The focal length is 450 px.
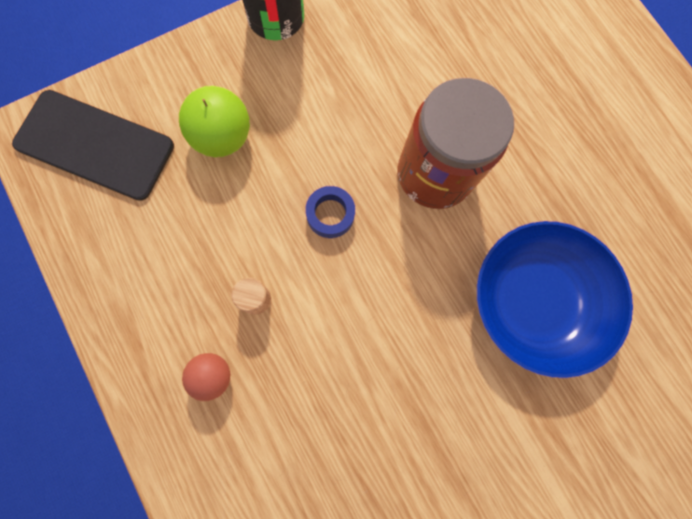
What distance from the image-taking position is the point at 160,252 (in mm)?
454

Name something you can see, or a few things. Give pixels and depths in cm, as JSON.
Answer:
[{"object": "cylinder", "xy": [251, 296], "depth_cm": 40.7}, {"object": "bowl", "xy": [555, 299], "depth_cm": 45.5}, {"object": "phone", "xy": [93, 144], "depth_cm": 46.4}]

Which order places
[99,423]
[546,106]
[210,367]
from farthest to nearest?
[99,423] → [546,106] → [210,367]

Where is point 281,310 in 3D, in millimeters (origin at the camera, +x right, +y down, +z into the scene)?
(-64, 51, 447)

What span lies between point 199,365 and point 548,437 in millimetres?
334

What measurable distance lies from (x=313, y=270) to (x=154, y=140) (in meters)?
0.22

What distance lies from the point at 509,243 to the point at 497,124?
0.418 ft

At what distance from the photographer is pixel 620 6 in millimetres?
528

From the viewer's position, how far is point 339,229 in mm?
445

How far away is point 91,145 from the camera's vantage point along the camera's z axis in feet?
1.52

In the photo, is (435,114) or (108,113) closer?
(435,114)

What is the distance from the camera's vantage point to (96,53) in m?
1.49

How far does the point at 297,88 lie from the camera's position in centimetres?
49.4

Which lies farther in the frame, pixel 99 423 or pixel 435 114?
pixel 99 423

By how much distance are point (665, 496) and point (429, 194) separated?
0.36 metres

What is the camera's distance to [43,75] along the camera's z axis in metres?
1.47

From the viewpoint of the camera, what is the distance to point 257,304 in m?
0.41

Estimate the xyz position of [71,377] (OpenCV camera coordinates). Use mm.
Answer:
(-792, 342, 1289)
